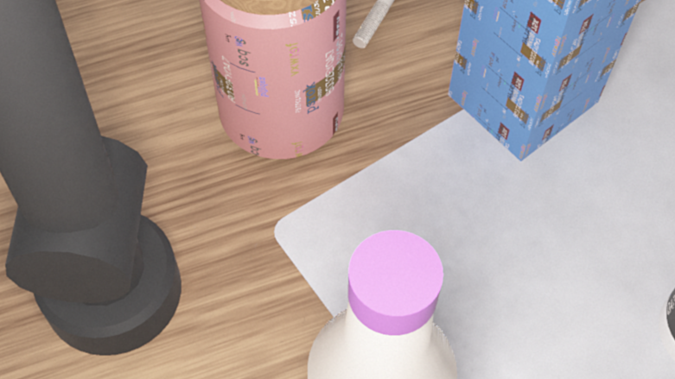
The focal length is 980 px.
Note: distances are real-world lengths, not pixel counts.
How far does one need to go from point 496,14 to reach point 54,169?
0.257m

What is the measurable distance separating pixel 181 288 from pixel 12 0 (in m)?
0.267

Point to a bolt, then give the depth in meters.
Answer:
[383,3], 0.651 meters

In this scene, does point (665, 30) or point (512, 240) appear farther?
point (665, 30)

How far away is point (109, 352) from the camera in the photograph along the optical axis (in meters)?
0.533

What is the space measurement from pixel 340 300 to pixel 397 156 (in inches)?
4.01

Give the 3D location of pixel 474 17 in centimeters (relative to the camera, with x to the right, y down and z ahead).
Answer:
(7.7, -9.6, 55.1)

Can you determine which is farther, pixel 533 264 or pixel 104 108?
pixel 104 108

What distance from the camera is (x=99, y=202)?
441 mm

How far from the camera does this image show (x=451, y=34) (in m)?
0.654

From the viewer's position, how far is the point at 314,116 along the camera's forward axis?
1.869 ft

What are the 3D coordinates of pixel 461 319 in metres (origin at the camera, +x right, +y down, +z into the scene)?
(0.070, 0.073, 0.553)

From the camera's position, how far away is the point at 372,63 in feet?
2.106

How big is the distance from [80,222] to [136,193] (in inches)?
1.71

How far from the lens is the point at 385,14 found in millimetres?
653

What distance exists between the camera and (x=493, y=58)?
561 millimetres

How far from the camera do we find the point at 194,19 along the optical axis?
2.163 ft

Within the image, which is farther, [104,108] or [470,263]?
[104,108]
